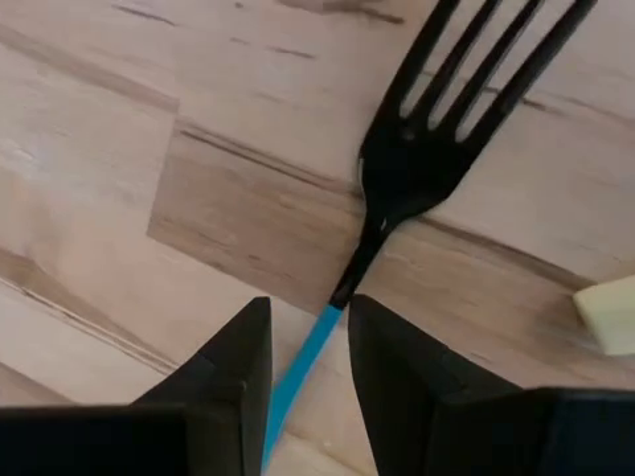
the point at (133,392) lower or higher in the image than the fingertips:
Lower.
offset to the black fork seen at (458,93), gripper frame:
Right: 3.4 cm, up: 5.3 cm, forward: 0.9 cm.
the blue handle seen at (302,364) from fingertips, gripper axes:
Right: 0.1 cm, down: 3.1 cm, forward: 1.9 cm.
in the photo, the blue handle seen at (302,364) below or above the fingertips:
Below.
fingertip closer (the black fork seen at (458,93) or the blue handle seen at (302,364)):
The blue handle.
